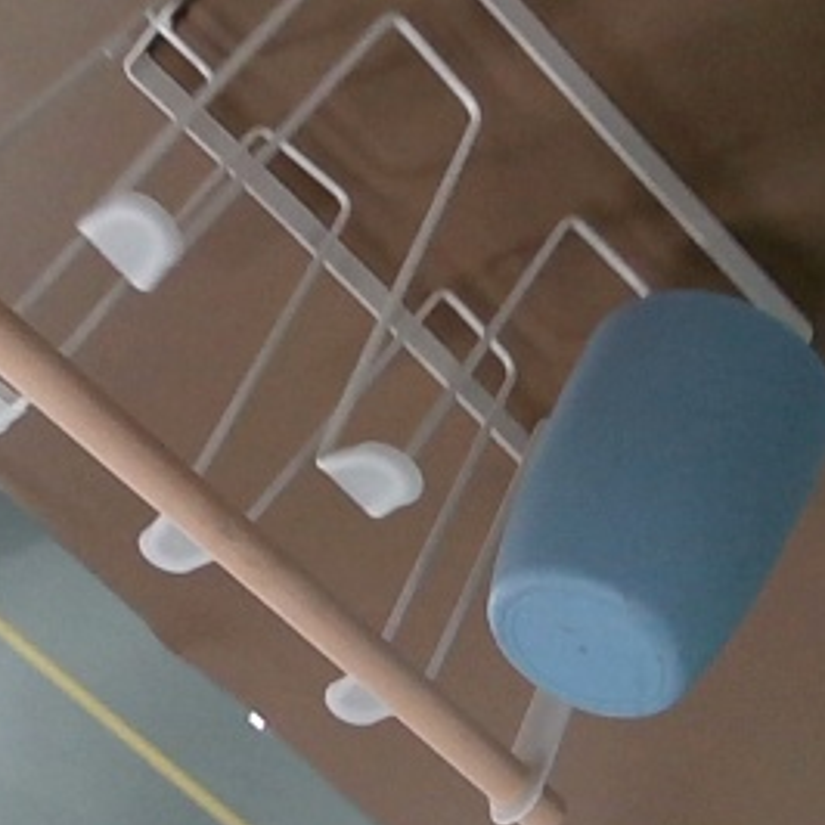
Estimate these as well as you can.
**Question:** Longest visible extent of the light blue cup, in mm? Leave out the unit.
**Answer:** 114

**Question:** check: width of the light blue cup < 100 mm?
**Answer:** yep

